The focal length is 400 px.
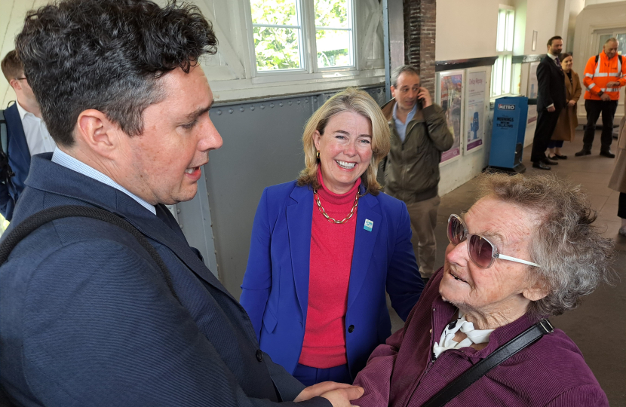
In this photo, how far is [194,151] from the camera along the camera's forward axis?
1.04 metres

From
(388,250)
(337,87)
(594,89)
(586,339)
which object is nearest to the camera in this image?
(388,250)

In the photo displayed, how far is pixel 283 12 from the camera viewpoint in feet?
14.6

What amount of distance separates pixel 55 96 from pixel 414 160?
3605mm

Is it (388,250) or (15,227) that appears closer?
(15,227)

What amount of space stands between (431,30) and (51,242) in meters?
6.83

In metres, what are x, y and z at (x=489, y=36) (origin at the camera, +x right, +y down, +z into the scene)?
(3.80, -3.59, 8.67)

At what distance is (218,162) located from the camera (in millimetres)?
3797

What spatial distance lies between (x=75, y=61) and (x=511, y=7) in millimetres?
12113

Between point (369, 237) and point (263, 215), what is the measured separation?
0.56 meters

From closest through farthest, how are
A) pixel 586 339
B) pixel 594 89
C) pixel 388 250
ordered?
pixel 388 250 < pixel 586 339 < pixel 594 89

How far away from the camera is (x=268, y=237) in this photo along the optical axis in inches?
81.9

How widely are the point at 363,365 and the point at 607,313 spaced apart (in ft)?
11.0

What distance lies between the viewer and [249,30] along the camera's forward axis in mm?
3969

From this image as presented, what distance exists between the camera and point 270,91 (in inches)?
166

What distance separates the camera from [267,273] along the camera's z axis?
2.08m

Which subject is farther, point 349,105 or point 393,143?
point 393,143

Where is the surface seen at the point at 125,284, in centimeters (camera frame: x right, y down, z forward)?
(-34, 15, 73)

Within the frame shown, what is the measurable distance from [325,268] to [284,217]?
0.33m

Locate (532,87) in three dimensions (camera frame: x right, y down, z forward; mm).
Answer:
(6398, -3403, 11773)

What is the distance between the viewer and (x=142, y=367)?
2.33 ft

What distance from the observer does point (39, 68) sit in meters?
0.86

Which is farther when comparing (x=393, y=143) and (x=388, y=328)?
(x=393, y=143)
